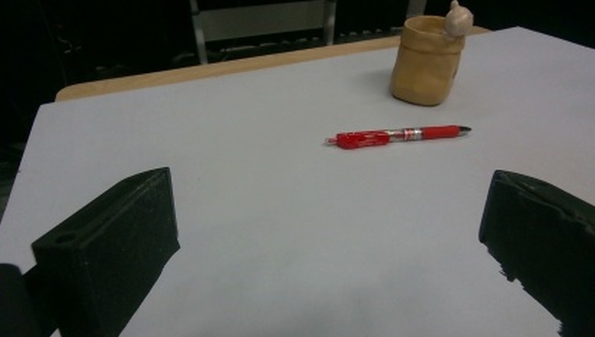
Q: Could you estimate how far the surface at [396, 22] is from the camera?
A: Depth: 262.3 centimetres.
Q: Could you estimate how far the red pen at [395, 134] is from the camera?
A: Depth: 30.1 centimetres.
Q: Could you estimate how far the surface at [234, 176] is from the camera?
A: Depth: 26.6 centimetres.
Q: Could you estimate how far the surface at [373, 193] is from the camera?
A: Depth: 25.1 centimetres.
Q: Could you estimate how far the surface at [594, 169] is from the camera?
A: Depth: 27.8 centimetres.
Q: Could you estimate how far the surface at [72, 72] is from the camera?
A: Depth: 135.1 centimetres.
